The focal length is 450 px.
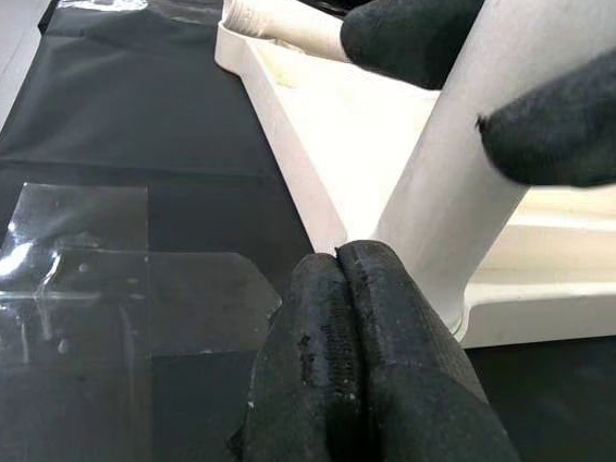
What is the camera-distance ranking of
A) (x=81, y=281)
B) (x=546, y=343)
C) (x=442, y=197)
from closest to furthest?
(x=442, y=197)
(x=81, y=281)
(x=546, y=343)

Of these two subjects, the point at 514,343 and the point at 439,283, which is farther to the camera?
the point at 514,343

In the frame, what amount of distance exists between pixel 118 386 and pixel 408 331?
0.455 feet

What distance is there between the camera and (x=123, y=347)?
17.6cm

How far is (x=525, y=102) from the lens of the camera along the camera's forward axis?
0.10 meters

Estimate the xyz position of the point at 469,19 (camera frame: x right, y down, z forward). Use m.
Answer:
(0.047, -0.062, 0.126)

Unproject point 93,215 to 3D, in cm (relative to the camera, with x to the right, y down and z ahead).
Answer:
(-11.0, -0.8, 22.7)

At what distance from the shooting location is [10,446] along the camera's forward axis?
0.470 feet

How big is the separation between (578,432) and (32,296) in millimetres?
248

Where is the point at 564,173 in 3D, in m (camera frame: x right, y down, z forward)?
(0.055, -0.012, 0.094)

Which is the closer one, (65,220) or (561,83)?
(561,83)

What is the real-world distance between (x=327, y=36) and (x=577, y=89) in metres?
0.31

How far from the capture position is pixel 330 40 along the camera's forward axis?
1.207 ft

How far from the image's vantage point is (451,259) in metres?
0.14

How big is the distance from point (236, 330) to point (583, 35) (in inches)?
6.42

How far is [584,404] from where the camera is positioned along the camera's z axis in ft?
0.71

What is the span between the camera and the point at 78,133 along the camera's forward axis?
10.79 inches

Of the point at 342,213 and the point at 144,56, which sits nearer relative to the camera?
the point at 342,213

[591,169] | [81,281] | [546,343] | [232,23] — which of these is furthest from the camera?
[232,23]

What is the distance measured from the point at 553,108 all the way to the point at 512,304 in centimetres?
11.6

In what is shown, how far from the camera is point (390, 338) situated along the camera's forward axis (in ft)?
0.20

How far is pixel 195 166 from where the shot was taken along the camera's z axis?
0.28 meters
